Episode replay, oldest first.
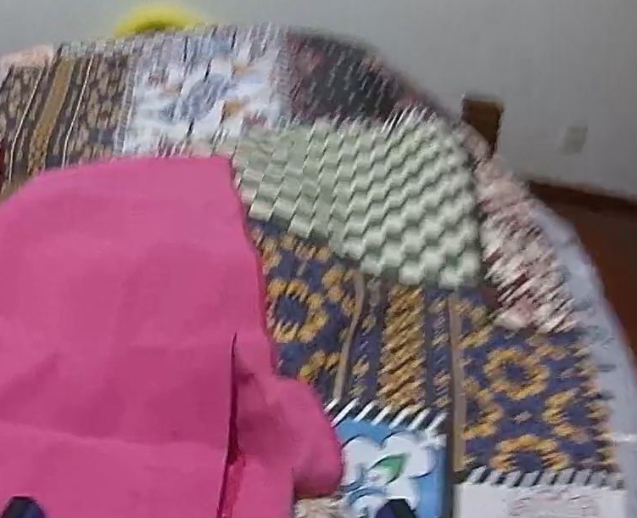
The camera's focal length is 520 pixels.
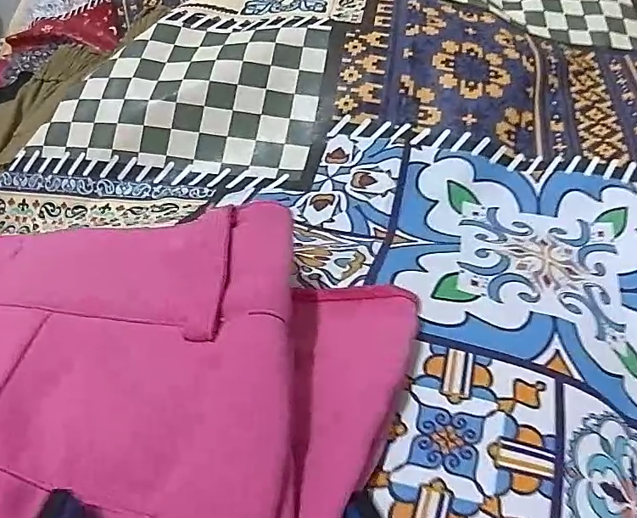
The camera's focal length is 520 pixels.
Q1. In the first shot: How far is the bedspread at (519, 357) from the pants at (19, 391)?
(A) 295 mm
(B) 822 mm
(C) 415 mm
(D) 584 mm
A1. A

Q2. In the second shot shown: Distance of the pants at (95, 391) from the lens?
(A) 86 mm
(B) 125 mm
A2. B

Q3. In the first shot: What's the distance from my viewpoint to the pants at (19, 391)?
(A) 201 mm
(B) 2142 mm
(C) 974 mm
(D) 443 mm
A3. A

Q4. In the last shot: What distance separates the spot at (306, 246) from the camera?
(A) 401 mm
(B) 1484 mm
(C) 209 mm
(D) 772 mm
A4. C

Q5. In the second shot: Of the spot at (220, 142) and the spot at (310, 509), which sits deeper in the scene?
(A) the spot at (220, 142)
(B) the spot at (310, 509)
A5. A

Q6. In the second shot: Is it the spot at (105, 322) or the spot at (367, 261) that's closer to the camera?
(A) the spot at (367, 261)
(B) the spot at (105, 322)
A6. B

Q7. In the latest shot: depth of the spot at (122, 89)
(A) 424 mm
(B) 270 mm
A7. B

